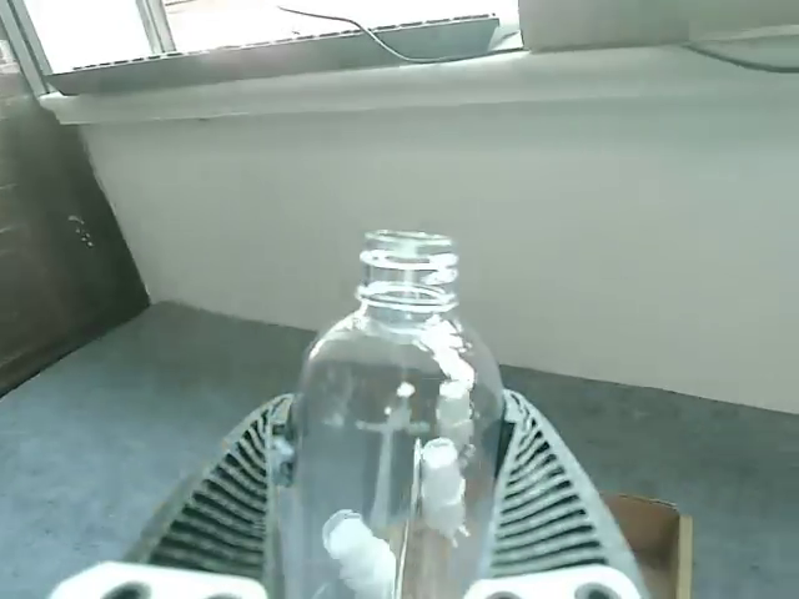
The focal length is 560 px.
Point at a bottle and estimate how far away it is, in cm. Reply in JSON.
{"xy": [395, 423], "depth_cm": 11.2}
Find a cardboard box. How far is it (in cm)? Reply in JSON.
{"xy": [658, 533], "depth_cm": 32.9}
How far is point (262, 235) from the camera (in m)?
0.599
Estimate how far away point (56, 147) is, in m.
0.645
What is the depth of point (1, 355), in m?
0.644
